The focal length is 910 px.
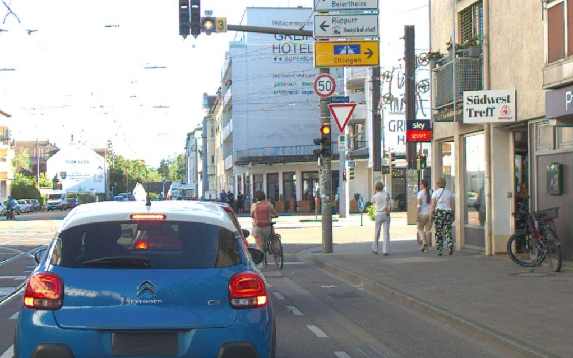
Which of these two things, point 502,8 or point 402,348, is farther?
point 502,8

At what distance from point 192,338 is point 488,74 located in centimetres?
1491

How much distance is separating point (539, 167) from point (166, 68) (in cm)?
5184

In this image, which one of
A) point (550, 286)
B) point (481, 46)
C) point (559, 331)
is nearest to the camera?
point (559, 331)

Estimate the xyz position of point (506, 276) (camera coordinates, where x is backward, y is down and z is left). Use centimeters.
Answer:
(-1468, 149, -352)

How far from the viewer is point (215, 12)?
23.2m

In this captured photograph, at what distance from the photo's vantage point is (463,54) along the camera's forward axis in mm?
21336

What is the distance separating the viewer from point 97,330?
214 inches

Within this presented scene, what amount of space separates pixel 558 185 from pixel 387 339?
24.4ft

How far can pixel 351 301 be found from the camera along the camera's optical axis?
13.4 metres

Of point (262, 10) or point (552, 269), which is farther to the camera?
point (262, 10)

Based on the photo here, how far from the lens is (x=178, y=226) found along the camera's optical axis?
5797mm

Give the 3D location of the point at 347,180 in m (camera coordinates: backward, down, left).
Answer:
(-68.16, 0.11, -4.58)

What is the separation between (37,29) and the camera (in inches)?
877

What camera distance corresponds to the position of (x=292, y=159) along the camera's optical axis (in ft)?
220

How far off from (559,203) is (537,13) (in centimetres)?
352

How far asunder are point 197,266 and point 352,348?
13.3 feet

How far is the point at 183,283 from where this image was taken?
553cm

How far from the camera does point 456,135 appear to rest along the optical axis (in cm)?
2165

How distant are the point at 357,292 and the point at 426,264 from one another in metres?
3.13

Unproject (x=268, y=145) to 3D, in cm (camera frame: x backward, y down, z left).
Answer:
(-7415, -262, 152)

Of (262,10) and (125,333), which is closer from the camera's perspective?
(125,333)

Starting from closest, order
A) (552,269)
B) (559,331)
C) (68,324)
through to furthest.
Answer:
1. (68,324)
2. (559,331)
3. (552,269)
